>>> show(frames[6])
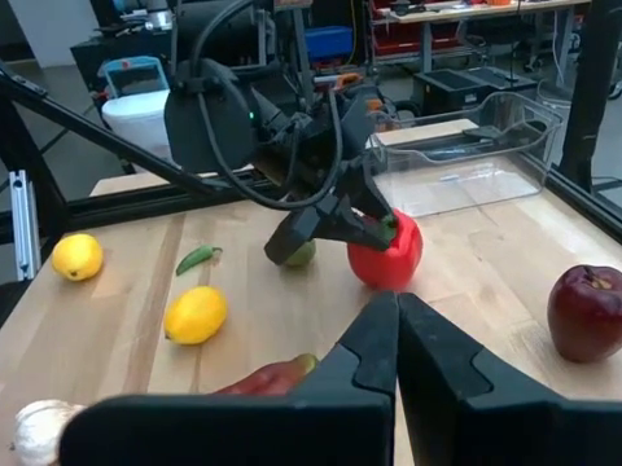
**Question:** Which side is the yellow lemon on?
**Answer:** Left.

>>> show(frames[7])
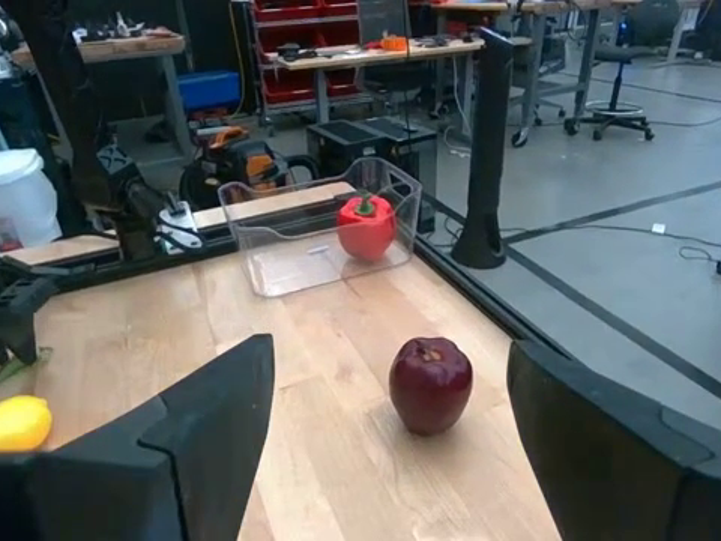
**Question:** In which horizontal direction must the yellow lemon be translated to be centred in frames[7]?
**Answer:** Right.

